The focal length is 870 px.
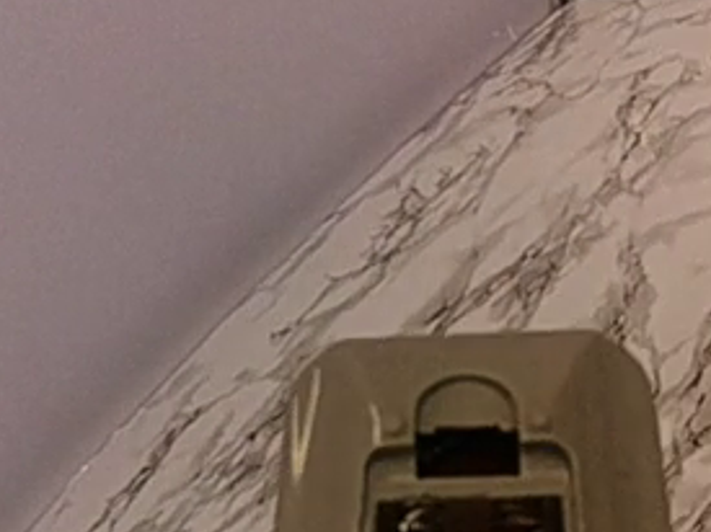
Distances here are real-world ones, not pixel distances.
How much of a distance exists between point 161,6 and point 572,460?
56.5cm

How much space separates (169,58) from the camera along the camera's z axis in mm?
602

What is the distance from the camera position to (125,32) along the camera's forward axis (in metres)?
0.583

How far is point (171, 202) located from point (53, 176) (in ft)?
0.289

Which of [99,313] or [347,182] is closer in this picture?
[99,313]

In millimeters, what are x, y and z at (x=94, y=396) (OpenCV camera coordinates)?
(-179, 84, 575)

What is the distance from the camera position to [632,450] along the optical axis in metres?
0.100

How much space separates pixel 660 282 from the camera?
372 mm

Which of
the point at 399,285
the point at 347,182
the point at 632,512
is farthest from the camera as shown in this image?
the point at 347,182

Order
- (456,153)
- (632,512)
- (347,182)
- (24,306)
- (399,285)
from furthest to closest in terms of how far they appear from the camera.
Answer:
(347,182) > (456,153) > (24,306) > (399,285) > (632,512)

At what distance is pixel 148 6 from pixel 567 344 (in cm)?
54.8

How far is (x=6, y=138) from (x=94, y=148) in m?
0.061

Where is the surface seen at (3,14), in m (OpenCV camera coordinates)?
(-0.231, -0.169, 0.534)

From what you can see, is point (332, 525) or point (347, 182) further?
point (347, 182)

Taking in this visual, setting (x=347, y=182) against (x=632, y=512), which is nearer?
(x=632, y=512)

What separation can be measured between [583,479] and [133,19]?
0.558 m

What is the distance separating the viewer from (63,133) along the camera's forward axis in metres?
0.561

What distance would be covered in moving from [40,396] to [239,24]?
29.8 centimetres

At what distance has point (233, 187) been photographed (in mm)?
635

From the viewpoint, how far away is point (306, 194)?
669 mm

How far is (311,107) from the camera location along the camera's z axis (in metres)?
0.671

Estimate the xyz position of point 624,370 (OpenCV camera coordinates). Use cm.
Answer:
(3.4, 1.3, 10.8)

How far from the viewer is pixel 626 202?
44.0 centimetres
